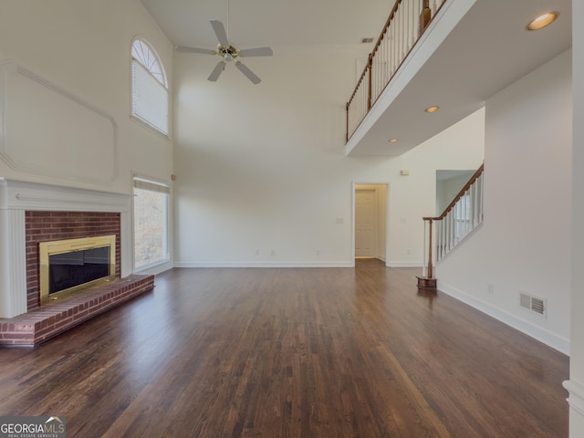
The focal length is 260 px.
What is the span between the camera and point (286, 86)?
243 inches

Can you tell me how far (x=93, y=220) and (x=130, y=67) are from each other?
2747mm

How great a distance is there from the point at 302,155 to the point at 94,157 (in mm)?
3970

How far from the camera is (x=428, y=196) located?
20.4 ft

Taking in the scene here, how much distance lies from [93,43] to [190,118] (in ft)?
8.15

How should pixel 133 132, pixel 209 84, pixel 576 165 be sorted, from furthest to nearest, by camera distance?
pixel 209 84, pixel 133 132, pixel 576 165

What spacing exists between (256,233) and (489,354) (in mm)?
4752

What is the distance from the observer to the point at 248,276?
5312 millimetres

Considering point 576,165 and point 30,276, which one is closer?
point 576,165

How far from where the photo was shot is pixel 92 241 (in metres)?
3.71

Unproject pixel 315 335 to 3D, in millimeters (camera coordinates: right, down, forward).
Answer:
(233, 1163, 2633)

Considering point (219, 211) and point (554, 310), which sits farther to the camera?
point (219, 211)

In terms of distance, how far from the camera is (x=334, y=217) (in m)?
6.22

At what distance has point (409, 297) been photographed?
389cm

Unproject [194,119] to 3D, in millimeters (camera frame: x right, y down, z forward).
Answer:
(-2279, -2343, 6176)

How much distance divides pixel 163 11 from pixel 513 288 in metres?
7.13

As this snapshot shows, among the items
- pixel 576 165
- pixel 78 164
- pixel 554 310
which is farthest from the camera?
pixel 78 164

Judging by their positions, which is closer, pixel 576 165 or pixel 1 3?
pixel 576 165

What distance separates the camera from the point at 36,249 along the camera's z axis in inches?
113

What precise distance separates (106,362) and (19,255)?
158cm

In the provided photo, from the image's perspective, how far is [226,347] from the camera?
240 cm

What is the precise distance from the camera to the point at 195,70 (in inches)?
241

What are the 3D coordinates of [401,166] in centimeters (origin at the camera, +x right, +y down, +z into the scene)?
(257, -124, 622)
